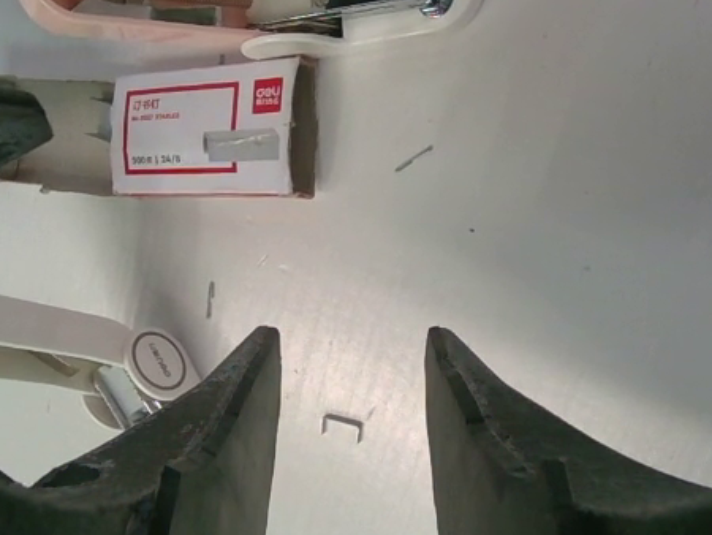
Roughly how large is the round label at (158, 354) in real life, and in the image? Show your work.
True span ≈ 1.8 cm
Endpoints: (158, 334), (158, 388)
Span in the image = 388 - 334 = 54 px
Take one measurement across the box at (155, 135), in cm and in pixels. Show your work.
True span ≈ 3.7 cm
Endpoints: (155, 73), (155, 193)
Span in the image = 193 - 73 = 120 px
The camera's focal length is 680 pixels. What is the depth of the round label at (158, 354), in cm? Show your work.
Distance = focal length · true span / span in the image = 680 · 1.8 / 54 = 22.7 cm
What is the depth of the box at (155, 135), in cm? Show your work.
Distance = focal length · true span / span in the image = 680 · 3.7 / 120 = 21.0 cm
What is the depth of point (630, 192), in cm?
16.6
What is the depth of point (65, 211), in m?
0.25
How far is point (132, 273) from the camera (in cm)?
23.8
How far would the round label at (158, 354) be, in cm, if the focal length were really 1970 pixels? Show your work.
Distance = focal length · true span / span in the image = 1970 · 1.8 / 54 = 65.7 cm
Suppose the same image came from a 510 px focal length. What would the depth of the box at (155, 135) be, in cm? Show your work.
Distance = focal length · true span / span in the image = 510 · 3.7 / 120 = 15.7 cm
